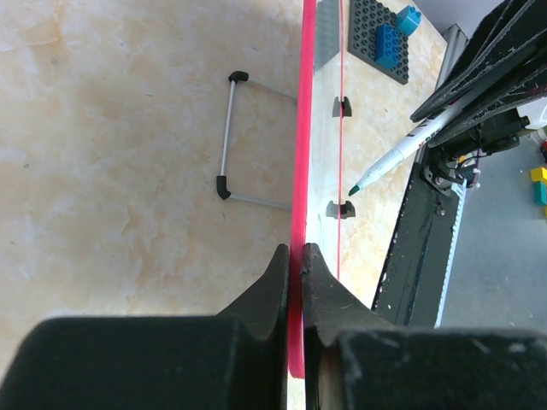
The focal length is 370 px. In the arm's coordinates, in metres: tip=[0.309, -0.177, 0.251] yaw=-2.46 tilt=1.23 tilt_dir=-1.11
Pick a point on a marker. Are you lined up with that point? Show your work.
Marker: pixel (437, 121)
Going straight down, the gripper lands at: (165, 290)
Gap right in the picture ~ 0.078 m
Gap up in the picture ~ 0.076 m
Picture right, in the arm's axes = (cos(yaw), sin(yaw)) = (cos(-2.46), sin(-2.46)) = (-0.777, -0.630)
Picture up, in the arm's axes = (-sin(yaw), cos(yaw)) = (0.630, -0.777)
Move = gap right * picture right + gap up * picture up = 0.078 * (-0.777, -0.630) + 0.076 * (0.630, -0.777) = (-0.013, -0.108) m
Target = tip + move = (0.309, -0.177) + (-0.013, -0.108) = (0.296, -0.285) m
Length of the move = sqrt((-0.013)**2 + (-0.108)**2) = 0.109 m
Lined up (within 0.02 m)? 0.109 >= 0.02, so no
